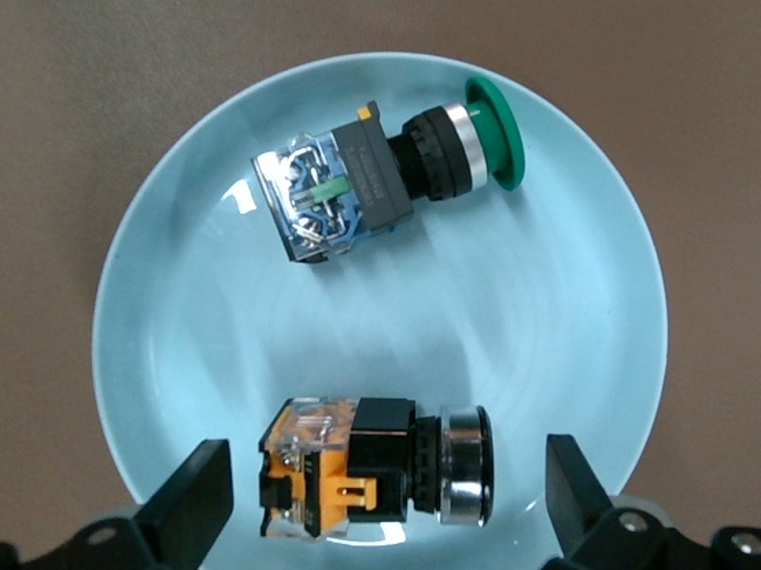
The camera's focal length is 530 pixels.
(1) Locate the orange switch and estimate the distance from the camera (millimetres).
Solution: (373, 472), 150 millimetres
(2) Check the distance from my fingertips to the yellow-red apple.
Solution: I can't see the yellow-red apple here.
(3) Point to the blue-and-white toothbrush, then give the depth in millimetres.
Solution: This photo doesn't show any blue-and-white toothbrush.
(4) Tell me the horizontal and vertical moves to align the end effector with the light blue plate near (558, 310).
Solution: 59 millimetres to the right, 36 millimetres up.
